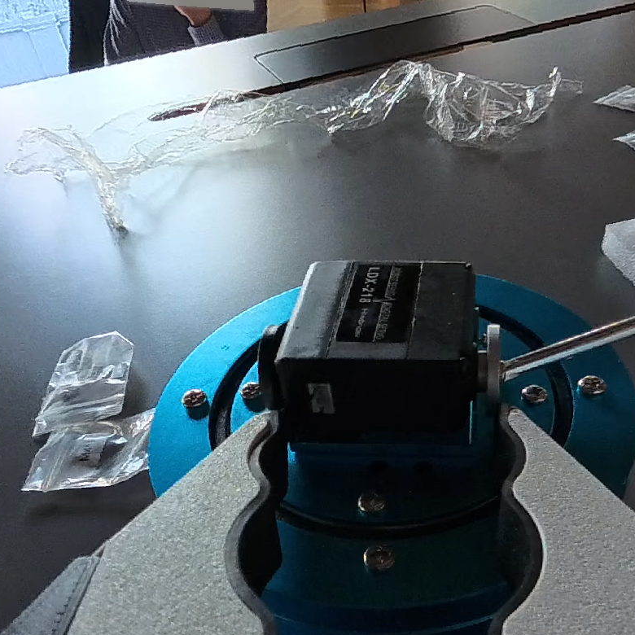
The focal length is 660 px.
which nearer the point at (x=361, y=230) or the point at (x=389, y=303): point at (x=389, y=303)
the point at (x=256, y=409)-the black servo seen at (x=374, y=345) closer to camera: black servo seen at (x=374, y=345)
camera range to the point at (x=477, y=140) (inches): 18.6
